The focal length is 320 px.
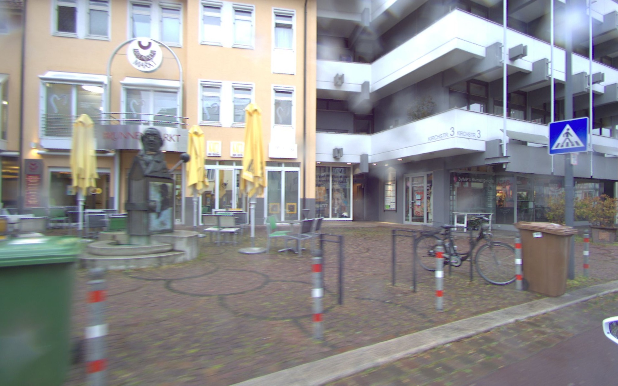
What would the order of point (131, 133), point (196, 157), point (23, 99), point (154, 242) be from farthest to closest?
point (23, 99)
point (131, 133)
point (196, 157)
point (154, 242)

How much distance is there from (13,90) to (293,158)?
12.6 metres

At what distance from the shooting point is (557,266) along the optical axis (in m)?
4.96

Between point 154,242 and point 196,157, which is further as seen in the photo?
point 196,157

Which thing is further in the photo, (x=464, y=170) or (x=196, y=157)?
(x=464, y=170)

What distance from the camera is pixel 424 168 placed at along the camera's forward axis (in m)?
14.8

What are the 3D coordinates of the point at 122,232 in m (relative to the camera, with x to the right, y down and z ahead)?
(-4.12, 0.77, 6.90)

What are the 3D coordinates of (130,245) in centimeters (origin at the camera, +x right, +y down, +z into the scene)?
(-339, 90, 594)

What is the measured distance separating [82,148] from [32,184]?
674cm

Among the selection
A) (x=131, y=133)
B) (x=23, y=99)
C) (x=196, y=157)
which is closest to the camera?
(x=196, y=157)

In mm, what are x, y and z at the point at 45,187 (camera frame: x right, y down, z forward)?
(-11301, -321, 13468)

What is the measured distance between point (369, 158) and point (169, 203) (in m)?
10.9

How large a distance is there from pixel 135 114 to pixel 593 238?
59.8 feet

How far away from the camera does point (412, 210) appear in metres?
15.6

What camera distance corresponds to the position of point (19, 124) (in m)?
13.2

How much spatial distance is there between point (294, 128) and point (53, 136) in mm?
10007

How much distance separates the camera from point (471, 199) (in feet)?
48.0

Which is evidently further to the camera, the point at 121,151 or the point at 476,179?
the point at 476,179

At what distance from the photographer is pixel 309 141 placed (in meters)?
15.1

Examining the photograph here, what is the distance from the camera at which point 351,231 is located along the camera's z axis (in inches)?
470

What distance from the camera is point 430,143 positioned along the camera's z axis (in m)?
12.5

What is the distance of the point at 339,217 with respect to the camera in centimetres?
1721

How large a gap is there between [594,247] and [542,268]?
646cm
